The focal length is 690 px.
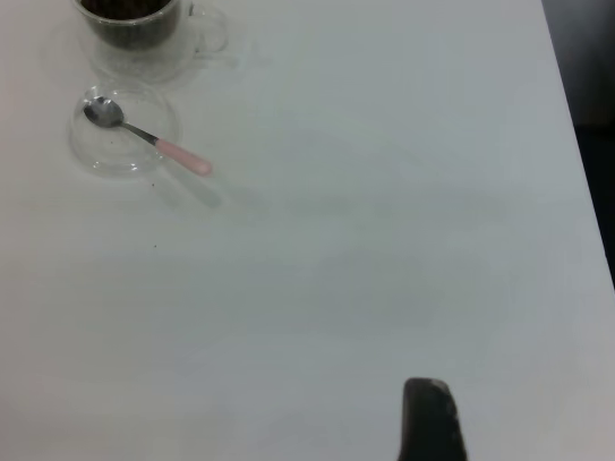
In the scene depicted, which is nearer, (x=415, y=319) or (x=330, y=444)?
(x=330, y=444)

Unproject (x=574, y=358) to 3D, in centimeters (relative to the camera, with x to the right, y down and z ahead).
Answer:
(18.5, 8.9, 47.9)

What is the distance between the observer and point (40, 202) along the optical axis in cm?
52.5

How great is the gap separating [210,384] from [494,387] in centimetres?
19.2

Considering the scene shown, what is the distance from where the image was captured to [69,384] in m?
0.46

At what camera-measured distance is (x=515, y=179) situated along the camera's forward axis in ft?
1.80

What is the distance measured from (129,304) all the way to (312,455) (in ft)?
0.54

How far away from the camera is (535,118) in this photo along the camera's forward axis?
1.901ft

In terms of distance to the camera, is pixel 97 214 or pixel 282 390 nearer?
pixel 282 390

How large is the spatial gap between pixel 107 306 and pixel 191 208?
0.315 ft

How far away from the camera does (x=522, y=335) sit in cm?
48.6

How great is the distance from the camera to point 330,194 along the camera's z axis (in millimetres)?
537

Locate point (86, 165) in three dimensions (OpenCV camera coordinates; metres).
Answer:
(-0.172, -0.050, 0.541)

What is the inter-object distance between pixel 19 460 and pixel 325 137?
32.1 centimetres

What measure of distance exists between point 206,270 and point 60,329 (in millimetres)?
107

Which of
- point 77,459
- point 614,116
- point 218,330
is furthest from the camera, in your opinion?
point 614,116

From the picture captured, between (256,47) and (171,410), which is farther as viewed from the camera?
(256,47)

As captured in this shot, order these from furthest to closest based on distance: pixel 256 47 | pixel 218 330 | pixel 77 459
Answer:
pixel 256 47 → pixel 218 330 → pixel 77 459

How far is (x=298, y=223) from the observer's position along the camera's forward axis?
52.4 cm

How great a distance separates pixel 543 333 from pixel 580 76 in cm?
74.1

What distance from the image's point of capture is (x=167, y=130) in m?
0.56

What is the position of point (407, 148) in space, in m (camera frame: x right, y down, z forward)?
(0.081, -0.066, 0.561)

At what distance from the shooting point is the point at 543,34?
625 mm
